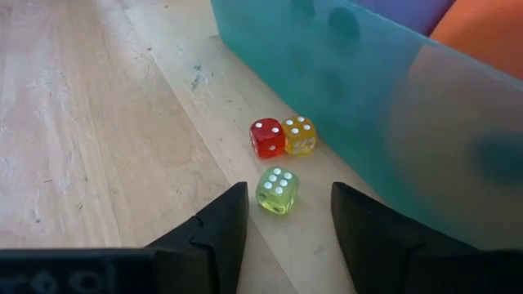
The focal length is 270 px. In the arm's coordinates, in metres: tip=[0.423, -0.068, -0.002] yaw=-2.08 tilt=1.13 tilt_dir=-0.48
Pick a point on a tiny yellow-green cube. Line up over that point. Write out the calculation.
Tiny yellow-green cube: at (276, 189)
Going straight down, the gripper lands at: (289, 199)
Error right in the picture ≈ -0.005 m
Error up in the picture ≈ 0.003 m
Picture right, in the arm's axes = (cos(yaw), sin(yaw)) = (cos(-2.08), sin(-2.08)) = (-0.487, -0.873)
Picture up, in the arm's axes = (-sin(yaw), cos(yaw)) = (0.873, -0.487)
Move = error right × picture right + error up × picture up = -0.005 × (-0.487, -0.873) + 0.003 × (0.873, -0.487) = (0.005, 0.003) m
New position = tip + move = (0.423, -0.068) + (0.005, 0.003) = (0.428, -0.065) m
Distance to move = √(0.005² + 0.003²) = 0.006 m
Lined up before moving (within 0.02 m)? 0.006 < 0.02, so yes
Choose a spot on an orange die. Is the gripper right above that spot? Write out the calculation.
Orange die: at (298, 126)
Going straight down, the gripper lands at: (289, 199)
Error right in the picture ≈ 0.006 m
Error up in the picture ≈ 0.037 m
Picture right, in the arm's axes = (cos(yaw), sin(yaw)) = (cos(-2.08), sin(-2.08)) = (-0.487, -0.873)
Picture up, in the arm's axes = (-sin(yaw), cos(yaw)) = (0.873, -0.487)
Move = error right × picture right + error up × picture up = 0.006 × (-0.487, -0.873) + 0.037 × (0.873, -0.487) = (0.029, -0.023) m
New position = tip + move = (0.423, -0.068) + (0.029, -0.023) = (0.452, -0.091) m
Distance to move = √(0.029² + (-0.023)²) = 0.037 m
Lined up (within 0.02 m)? 0.037 ≥ 0.02, so no
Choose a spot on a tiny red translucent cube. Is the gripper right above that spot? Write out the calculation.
Tiny red translucent cube: at (265, 131)
Going straight down, the gripper lands at: (289, 199)
Error right in the picture ≈ -0.009 m
Error up in the picture ≈ 0.034 m
Picture right, in the arm's axes = (cos(yaw), sin(yaw)) = (cos(-2.08), sin(-2.08)) = (-0.487, -0.873)
Picture up, in the arm's axes = (-sin(yaw), cos(yaw)) = (0.873, -0.487)
Move = error right × picture right + error up × picture up = -0.009 × (-0.487, -0.873) + 0.034 × (0.873, -0.487) = (0.034, -0.009) m
New position = tip + move = (0.423, -0.068) + (0.034, -0.009) = (0.457, -0.077) m
Distance to move = √(0.034² + (-0.009)²) = 0.035 m
Lined up (within 0.02 m)? 0.035 ≥ 0.02, so no
